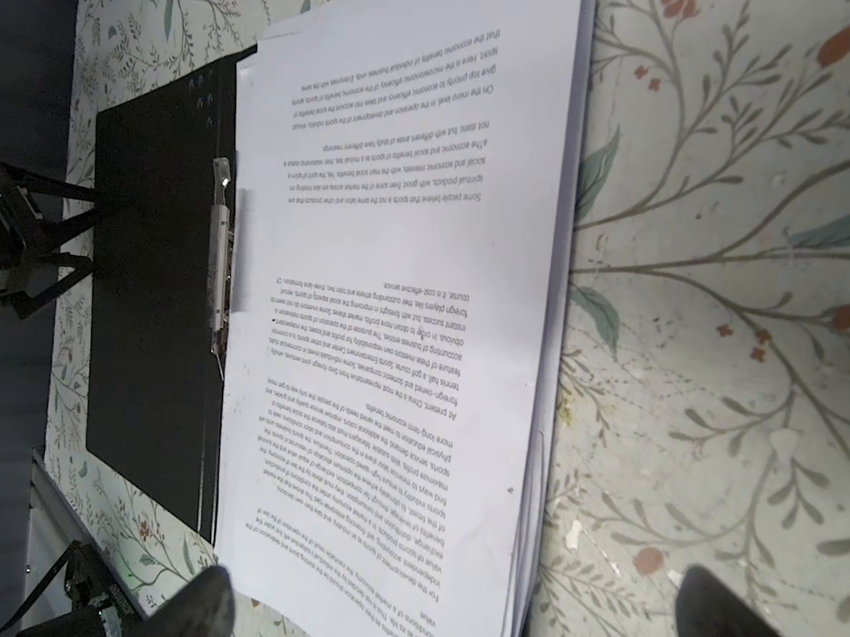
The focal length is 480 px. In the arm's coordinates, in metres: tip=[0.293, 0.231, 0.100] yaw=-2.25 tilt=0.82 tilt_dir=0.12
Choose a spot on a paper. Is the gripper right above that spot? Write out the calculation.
Paper: at (411, 106)
Where the gripper would land: (609, 492)
Gap right in the image ≈ -0.085 m
Gap up in the image ≈ 0.151 m
Image right, in the arm's axes = (cos(yaw), sin(yaw)) = (cos(-2.25), sin(-2.25)) = (-0.628, -0.778)
Image up, in the arm's axes = (-sin(yaw), cos(yaw)) = (0.778, -0.628)
Move = gap right * image right + gap up * image up = -0.085 * (-0.628, -0.778) + 0.151 * (0.778, -0.628) = (0.171, -0.029) m
Goal = tip + move = (0.293, 0.231) + (0.171, -0.029) = (0.464, 0.202) m
Distance to move = sqrt(0.171^2 + (-0.029)^2) = 0.173 m
Lined up (within 0.02 m)? 0.173 >= 0.02, so no
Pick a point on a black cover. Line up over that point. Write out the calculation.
Black cover: at (163, 136)
Where the gripper would land: (609, 492)
Gap right in the image ≈ -0.346 m
Gap up in the image ≈ 0.207 m
Image right, in the arm's axes = (cos(yaw), sin(yaw)) = (cos(-2.25), sin(-2.25)) = (-0.628, -0.778)
Image up, in the arm's axes = (-sin(yaw), cos(yaw)) = (0.778, -0.628)
Move = gap right * image right + gap up * image up = -0.346 * (-0.628, -0.778) + 0.207 * (0.778, -0.628) = (0.378, 0.139) m
Goal = tip + move = (0.293, 0.231) + (0.378, 0.139) = (0.671, 0.370) m
Distance to move = sqrt(0.378^2 + 0.139^2) = 0.403 m
Lined up before moving (within 0.02 m)? 0.403 >= 0.02, so no
